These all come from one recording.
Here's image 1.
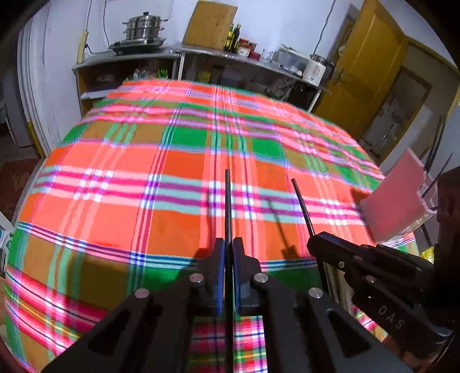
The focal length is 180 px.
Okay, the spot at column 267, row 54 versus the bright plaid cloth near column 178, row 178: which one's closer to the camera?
The bright plaid cloth near column 178, row 178.
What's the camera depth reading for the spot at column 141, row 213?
14.5 cm.
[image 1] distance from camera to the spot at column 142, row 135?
20.3 cm.
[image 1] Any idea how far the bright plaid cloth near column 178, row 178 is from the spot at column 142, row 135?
9.0 cm.
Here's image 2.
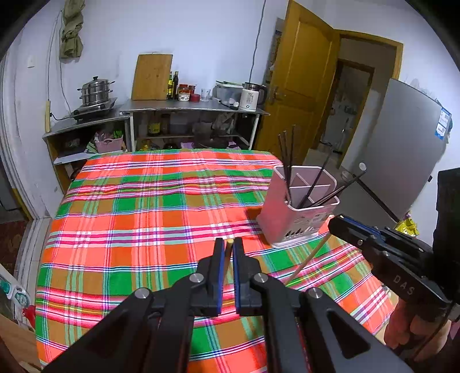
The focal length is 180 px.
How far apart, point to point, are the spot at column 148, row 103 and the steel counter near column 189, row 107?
37.1 cm.
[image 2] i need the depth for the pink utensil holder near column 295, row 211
28.5 cm.
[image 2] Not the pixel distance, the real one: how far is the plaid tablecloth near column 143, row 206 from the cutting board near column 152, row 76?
137.0 cm.
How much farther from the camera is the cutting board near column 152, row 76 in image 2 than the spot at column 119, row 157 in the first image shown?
96.1 cm.
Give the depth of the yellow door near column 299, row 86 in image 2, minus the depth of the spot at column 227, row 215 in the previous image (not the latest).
122.4 cm.
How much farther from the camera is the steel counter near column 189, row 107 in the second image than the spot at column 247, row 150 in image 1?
88.2 cm.
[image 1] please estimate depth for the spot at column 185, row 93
33.2 cm.
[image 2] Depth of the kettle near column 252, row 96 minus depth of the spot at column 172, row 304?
115.3 cm.
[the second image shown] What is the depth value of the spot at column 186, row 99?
130.9 cm.
